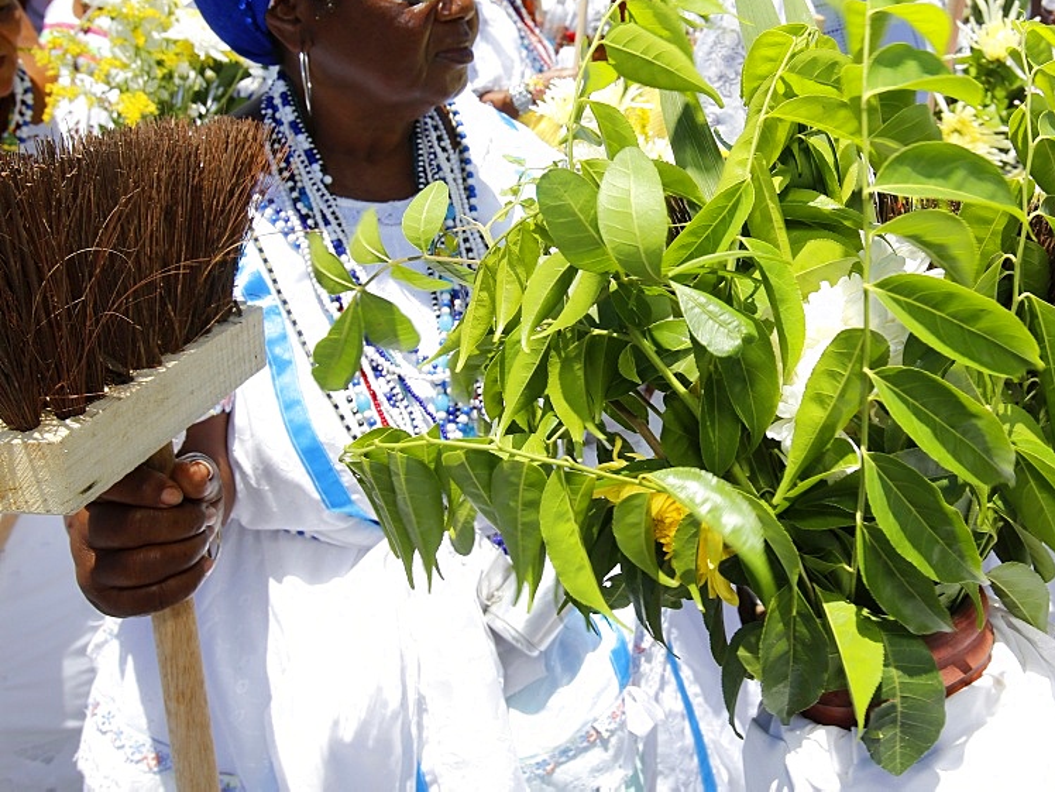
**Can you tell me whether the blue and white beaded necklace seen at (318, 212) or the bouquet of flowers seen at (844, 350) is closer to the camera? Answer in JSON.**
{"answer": "bouquet of flowers"}

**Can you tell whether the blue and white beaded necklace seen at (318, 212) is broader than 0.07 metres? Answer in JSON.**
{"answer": true}

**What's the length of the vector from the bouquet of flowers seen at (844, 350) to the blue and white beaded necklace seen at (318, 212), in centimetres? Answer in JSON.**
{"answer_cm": 64.4}

